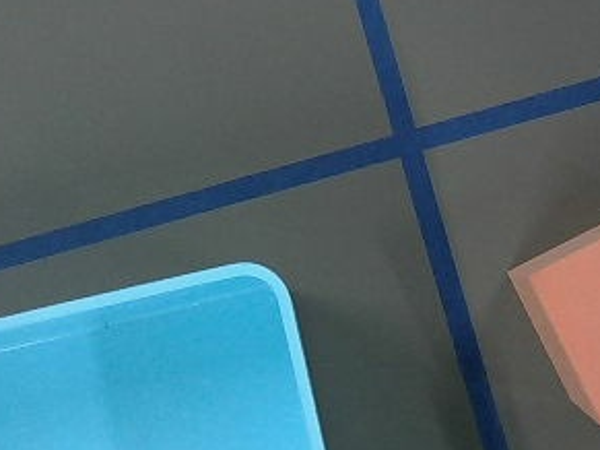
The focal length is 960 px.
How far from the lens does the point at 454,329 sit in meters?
0.403

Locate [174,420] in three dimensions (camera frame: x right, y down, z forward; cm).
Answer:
(-5.2, 8.1, 40.9)

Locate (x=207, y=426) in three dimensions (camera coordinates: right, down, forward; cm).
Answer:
(-3.8, 8.3, 40.8)

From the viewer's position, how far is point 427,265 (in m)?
0.404

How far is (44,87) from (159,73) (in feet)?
0.164

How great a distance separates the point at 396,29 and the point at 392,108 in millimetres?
34

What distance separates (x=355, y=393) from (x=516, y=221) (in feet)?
0.325

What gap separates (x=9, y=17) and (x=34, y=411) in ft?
0.551

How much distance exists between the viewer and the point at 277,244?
409mm

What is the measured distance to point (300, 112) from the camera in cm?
41.0

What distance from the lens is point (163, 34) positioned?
41.4 cm

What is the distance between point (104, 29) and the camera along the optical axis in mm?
416

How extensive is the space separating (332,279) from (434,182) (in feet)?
0.195

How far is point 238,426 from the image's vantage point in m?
0.407

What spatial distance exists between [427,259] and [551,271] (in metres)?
0.071

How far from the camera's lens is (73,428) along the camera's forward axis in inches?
16.22

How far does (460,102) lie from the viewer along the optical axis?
404mm

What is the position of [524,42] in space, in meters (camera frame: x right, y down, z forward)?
(0.097, -0.078, 0.402)
